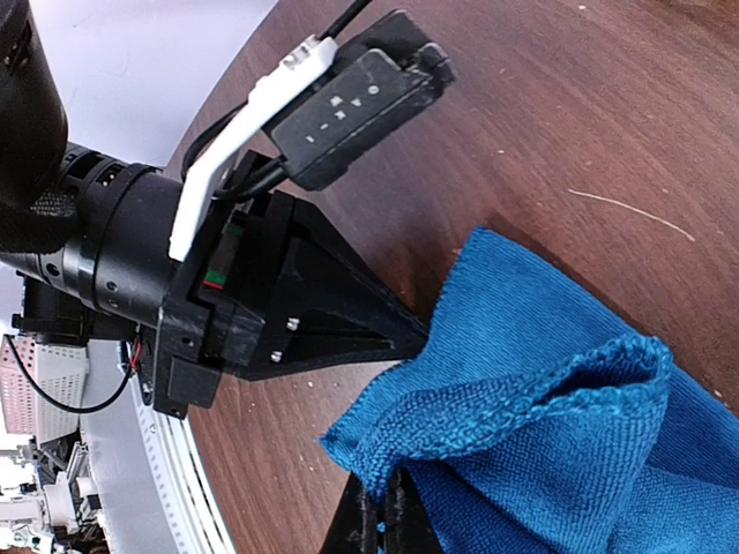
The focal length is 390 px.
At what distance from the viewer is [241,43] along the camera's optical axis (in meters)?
0.373

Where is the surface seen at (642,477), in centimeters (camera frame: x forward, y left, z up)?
(10.4, -9.5, -7.2)

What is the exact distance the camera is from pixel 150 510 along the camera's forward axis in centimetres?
36.0

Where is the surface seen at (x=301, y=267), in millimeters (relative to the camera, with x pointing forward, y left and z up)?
(124, 23, 2)

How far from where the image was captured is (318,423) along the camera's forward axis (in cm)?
21.2

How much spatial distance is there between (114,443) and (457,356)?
553 mm

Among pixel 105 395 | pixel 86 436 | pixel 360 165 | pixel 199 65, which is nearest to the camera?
pixel 360 165

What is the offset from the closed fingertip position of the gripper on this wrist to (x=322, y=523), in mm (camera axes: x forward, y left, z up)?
(109, 33, -94)

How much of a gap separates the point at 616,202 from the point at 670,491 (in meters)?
0.111

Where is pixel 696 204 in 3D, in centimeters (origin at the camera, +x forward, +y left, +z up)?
(11.1, -12.1, 2.6)

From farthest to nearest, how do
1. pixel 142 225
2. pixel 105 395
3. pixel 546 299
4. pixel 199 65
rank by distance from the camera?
1. pixel 105 395
2. pixel 199 65
3. pixel 546 299
4. pixel 142 225

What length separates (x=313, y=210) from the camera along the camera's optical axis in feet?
0.487

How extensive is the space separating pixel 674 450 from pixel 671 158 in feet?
0.361

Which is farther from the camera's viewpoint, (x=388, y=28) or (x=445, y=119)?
(x=445, y=119)

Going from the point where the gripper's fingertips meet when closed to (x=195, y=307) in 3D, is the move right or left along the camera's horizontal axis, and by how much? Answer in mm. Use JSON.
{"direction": "left", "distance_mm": 48}

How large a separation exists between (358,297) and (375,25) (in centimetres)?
8.9

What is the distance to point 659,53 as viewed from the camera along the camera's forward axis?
12.0cm

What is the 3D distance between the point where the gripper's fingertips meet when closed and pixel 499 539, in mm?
48

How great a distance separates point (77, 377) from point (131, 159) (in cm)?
41.2

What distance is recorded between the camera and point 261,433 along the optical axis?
243 millimetres

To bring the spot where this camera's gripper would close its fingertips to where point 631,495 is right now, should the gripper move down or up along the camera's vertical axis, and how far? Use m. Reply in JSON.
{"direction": "down", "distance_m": 0.023}

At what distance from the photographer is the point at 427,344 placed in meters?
0.167

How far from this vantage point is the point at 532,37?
0.521ft

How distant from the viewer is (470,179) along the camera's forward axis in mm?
173

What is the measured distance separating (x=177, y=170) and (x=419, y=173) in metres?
0.326

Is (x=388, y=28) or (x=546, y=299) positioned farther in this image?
(x=546, y=299)

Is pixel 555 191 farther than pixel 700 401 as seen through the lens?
Yes
